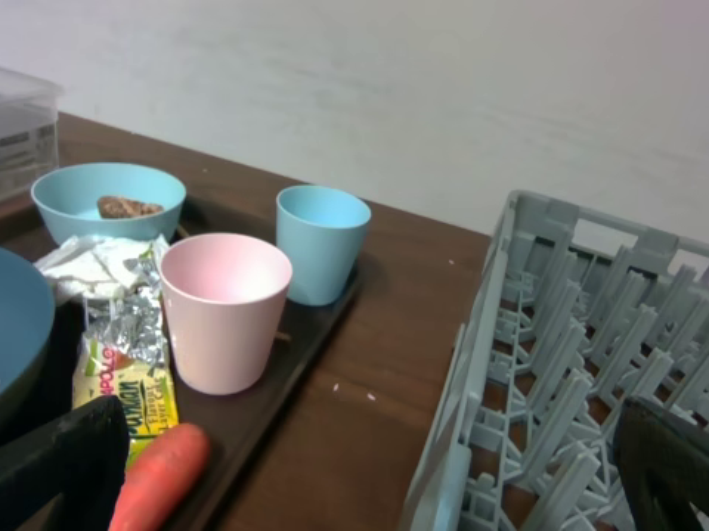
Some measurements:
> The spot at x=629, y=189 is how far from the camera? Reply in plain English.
The spot at x=629, y=189 has a depth from the camera of 540 millimetres.
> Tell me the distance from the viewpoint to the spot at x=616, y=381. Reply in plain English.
From the viewpoint of this photo, the spot at x=616, y=381 is 362 millimetres away.
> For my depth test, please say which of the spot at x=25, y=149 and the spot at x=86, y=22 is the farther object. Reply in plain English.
Between the spot at x=25, y=149 and the spot at x=86, y=22, the object deeper in the scene is the spot at x=86, y=22.
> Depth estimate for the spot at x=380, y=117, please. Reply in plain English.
The photo places the spot at x=380, y=117 at a depth of 584 millimetres.
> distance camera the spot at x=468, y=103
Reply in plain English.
Seen from the camera, the spot at x=468, y=103 lies at a depth of 549 millimetres.
